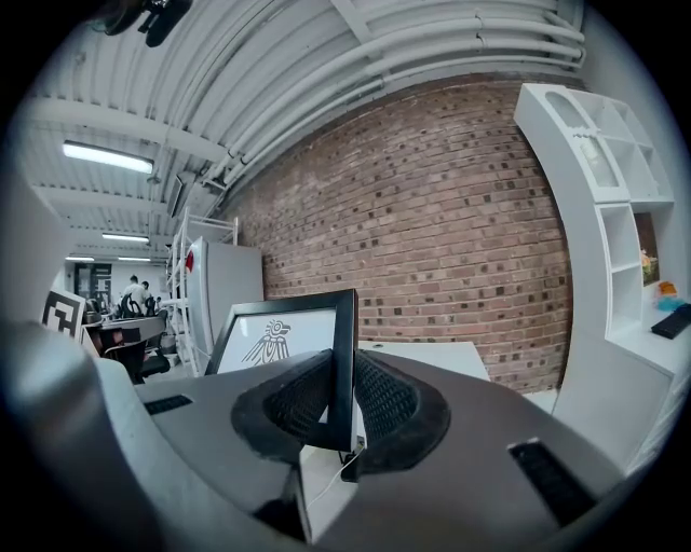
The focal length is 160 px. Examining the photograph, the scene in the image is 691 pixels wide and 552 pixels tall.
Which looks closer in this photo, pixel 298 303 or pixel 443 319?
pixel 298 303

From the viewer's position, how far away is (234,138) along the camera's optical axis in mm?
1326

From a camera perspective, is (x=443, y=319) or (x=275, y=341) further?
(x=443, y=319)

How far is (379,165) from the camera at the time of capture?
924mm

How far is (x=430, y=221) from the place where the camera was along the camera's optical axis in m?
0.79

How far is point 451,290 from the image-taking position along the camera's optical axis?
73.7 cm

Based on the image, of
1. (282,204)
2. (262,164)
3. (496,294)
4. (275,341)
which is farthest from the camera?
(262,164)

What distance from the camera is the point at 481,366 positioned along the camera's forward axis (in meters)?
0.44

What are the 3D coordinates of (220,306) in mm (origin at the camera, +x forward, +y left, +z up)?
(1009, 910, -242)

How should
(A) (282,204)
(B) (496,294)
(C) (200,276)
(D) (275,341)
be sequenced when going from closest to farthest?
(D) (275,341) < (B) (496,294) < (C) (200,276) < (A) (282,204)

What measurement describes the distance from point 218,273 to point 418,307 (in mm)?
1346

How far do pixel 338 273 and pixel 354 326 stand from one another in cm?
94.9

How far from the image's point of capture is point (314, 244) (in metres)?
1.17

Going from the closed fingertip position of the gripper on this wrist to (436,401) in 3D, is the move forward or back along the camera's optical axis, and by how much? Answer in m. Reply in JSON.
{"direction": "back", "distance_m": 0.055}

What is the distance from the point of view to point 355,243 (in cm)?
100.5

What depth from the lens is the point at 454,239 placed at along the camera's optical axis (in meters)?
0.73

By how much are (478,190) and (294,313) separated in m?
1.01

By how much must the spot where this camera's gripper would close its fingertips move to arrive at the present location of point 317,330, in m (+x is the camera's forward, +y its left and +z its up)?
(0.017, 0.015, 0.008)

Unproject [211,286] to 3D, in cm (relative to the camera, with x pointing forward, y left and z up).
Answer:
(96.1, 95.1, -9.0)

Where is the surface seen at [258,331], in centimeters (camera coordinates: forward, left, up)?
(13.5, 8.0, -5.3)

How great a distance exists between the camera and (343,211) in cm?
105.0

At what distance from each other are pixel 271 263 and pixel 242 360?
4.694 ft

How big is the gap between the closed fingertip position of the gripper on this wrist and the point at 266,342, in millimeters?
67

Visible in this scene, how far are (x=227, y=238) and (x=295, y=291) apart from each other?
4.451ft

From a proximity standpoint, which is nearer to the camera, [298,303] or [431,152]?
[298,303]

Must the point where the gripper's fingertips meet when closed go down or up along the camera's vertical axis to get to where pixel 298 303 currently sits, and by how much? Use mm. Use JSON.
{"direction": "up", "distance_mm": 27}

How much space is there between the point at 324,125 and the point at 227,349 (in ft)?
5.71
